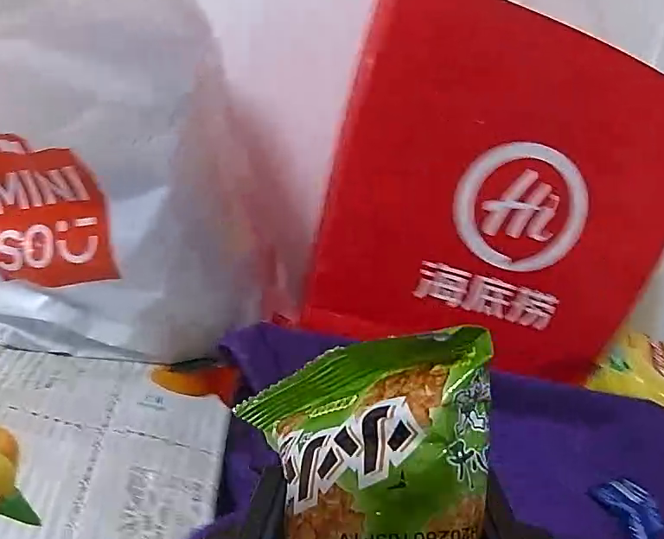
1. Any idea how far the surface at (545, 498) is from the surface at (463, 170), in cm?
21.4 cm
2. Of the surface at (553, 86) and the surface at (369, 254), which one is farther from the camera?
the surface at (369, 254)
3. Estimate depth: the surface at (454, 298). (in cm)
34.1 cm
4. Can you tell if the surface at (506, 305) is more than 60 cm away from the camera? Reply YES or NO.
NO
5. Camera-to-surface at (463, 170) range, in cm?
30.2 cm
